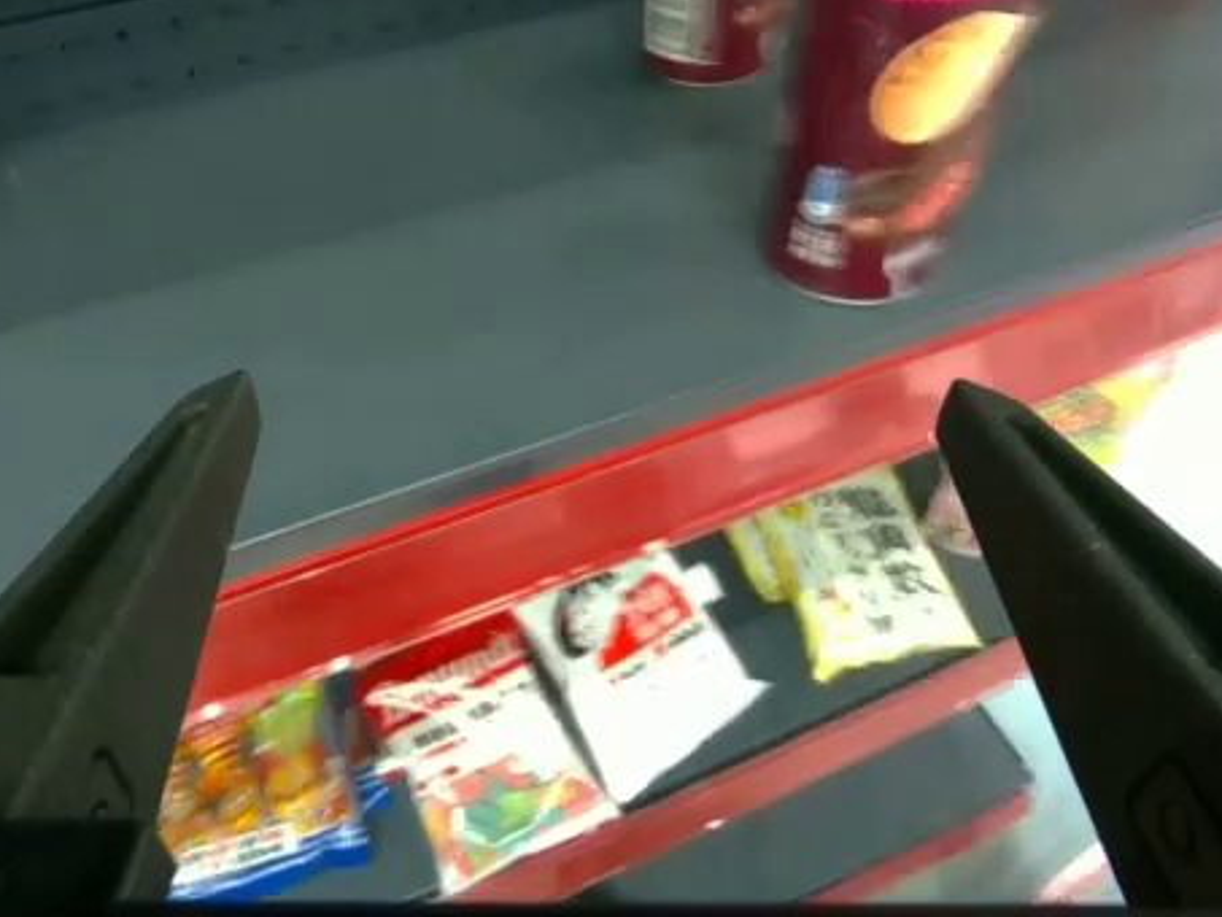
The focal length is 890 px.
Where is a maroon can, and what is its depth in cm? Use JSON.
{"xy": [926, 12], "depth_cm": 23.8}
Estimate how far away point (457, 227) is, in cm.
36.5
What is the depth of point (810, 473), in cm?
31.4
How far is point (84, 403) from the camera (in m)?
0.311
